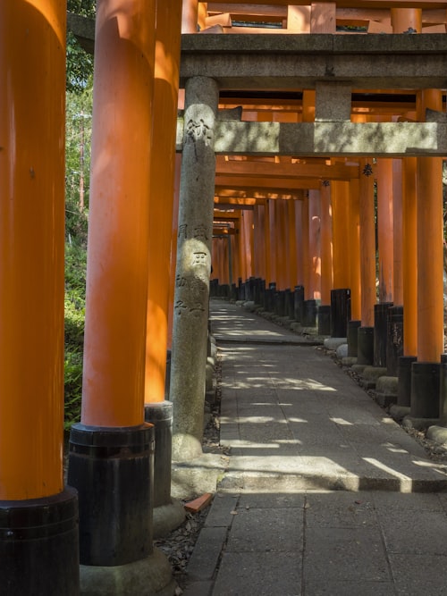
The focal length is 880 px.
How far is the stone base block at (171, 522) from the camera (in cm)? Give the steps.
Edges: (184, 503), (155, 539)
Actual size: about 29.6 cm
Size in the image = sqrt((184 - 155)^2 + (539 - 503)^2) = 46 px
Distance = focal length * actual size / size in the image = 880 * 29.6 / 46 = 566.3 cm
